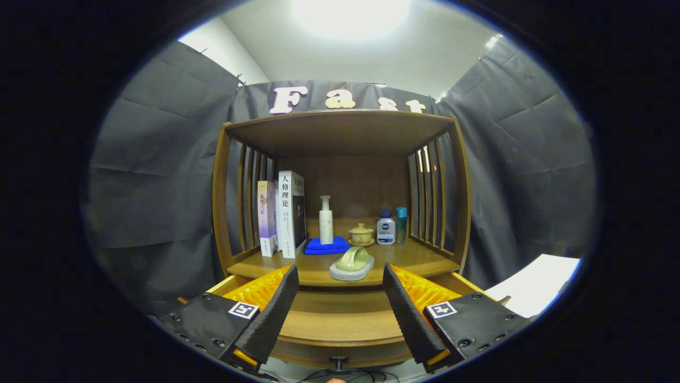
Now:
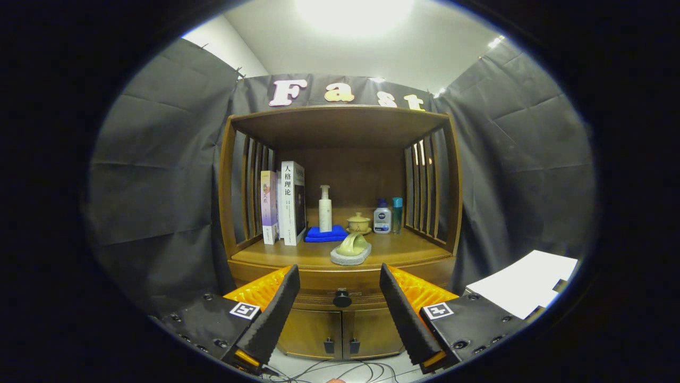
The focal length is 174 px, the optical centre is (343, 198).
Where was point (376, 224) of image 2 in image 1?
[379, 235]
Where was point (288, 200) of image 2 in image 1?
[286, 211]
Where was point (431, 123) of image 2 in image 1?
[435, 127]
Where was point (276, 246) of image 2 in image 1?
[274, 258]
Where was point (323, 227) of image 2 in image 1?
[323, 239]
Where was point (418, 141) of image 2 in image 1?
[422, 147]
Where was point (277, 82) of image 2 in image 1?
[277, 89]
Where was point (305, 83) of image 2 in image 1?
[305, 90]
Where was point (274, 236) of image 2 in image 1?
[273, 248]
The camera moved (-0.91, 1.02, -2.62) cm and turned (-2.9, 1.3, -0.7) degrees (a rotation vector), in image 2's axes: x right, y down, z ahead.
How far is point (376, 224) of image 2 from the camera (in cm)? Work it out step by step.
In image 1: (379, 235)
Lens distortion: too large to triangulate
Depth by eye: about 59.4 cm
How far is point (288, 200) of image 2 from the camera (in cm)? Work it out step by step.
In image 1: (286, 211)
Lens distortion: small
With the camera's turn undone = (286, 211) rotated by (2.9, -1.3, 0.7) degrees = (282, 202)
Disparity in x = 282 - 288 = -6 px, too small to triangulate
Depth by eye: about 46.7 cm
